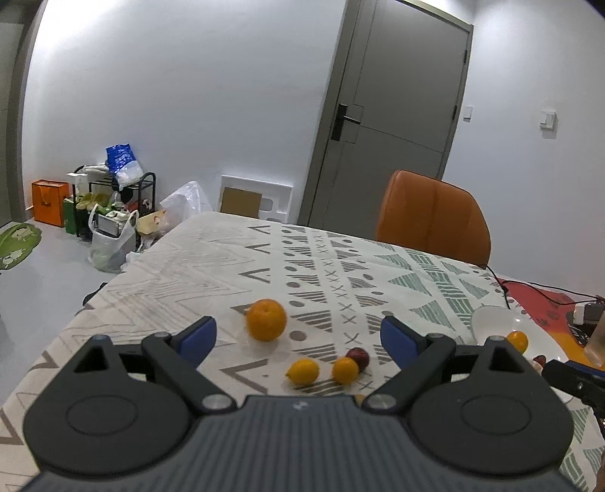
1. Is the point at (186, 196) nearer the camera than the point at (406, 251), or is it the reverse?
the point at (406, 251)
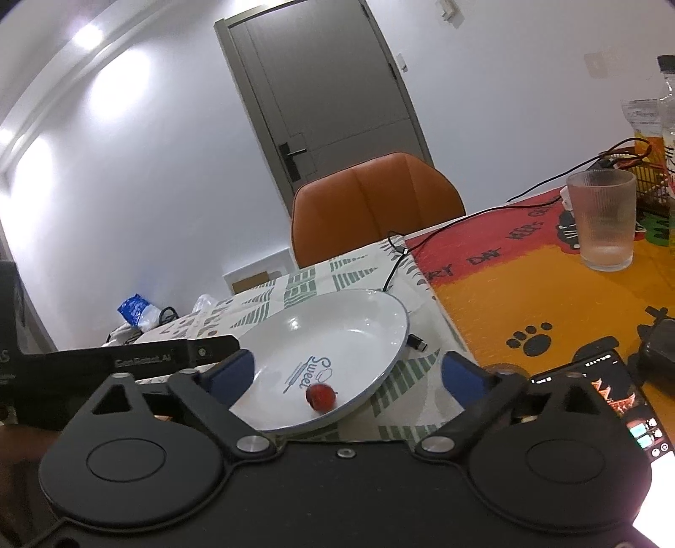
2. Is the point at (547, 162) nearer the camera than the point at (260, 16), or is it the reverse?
the point at (547, 162)
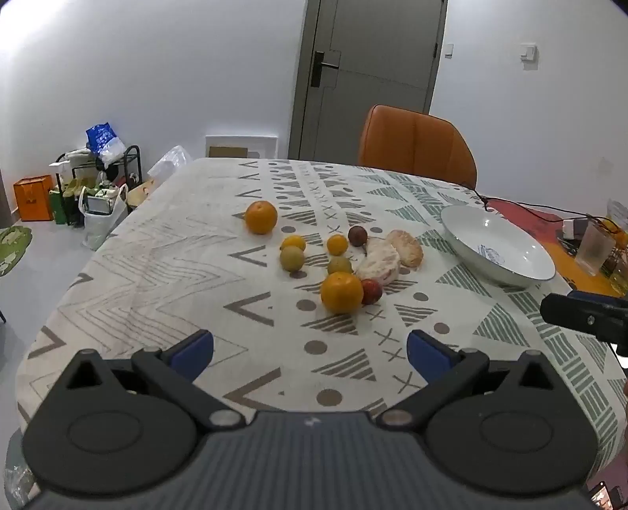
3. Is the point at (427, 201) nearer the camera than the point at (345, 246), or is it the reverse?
the point at (345, 246)
